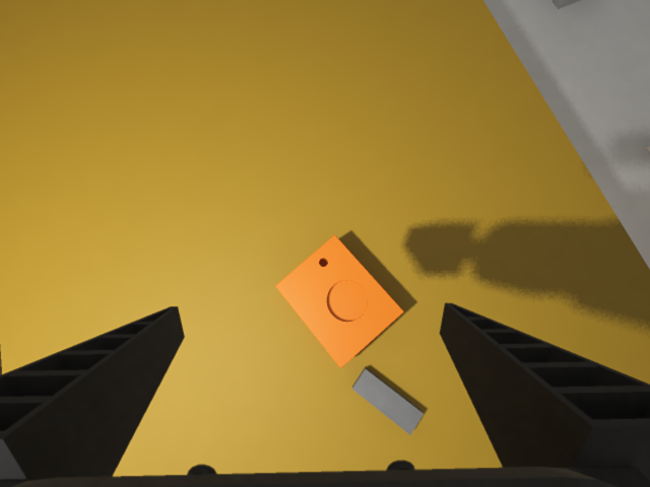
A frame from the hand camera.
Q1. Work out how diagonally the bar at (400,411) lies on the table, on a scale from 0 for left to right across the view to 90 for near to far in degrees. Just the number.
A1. 36

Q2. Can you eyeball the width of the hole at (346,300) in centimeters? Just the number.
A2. 4

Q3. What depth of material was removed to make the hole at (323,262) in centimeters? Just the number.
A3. 1

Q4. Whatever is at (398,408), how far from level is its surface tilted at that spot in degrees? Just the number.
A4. 0

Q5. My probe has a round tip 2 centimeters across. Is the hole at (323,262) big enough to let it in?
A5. No

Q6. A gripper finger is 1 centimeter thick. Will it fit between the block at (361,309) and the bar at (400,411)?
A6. Yes

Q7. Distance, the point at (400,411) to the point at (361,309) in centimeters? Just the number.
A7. 10

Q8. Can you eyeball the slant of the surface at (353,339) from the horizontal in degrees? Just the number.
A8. 0

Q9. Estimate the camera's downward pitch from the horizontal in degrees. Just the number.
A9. 78

